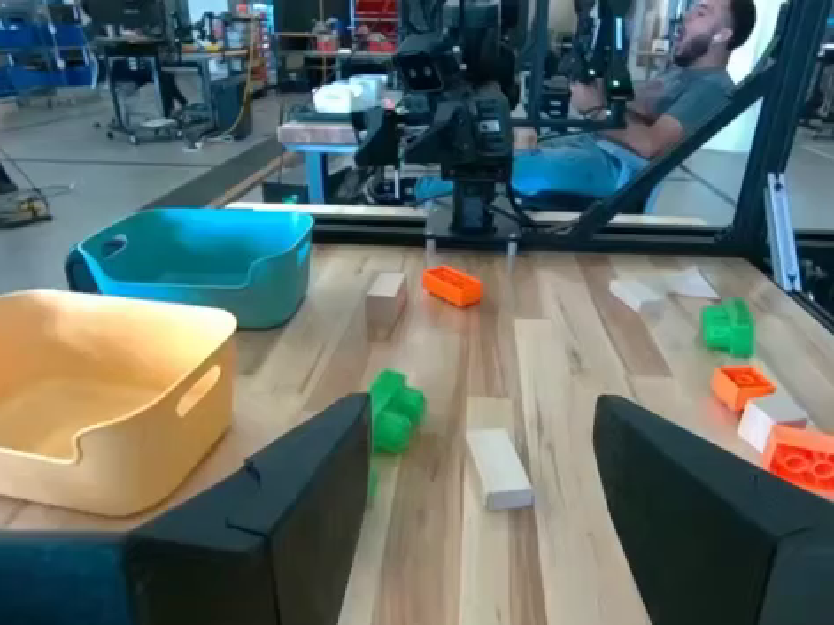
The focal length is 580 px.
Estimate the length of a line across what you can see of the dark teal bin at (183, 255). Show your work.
True size ~ 21.0 cm
Opposite edges: (83, 257), (309, 272)
Size in the image = sqrt((309 - 83)**2 + (272 - 257)**2) = 226 px
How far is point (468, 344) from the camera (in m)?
0.540
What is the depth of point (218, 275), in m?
0.661
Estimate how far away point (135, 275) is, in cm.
61.1
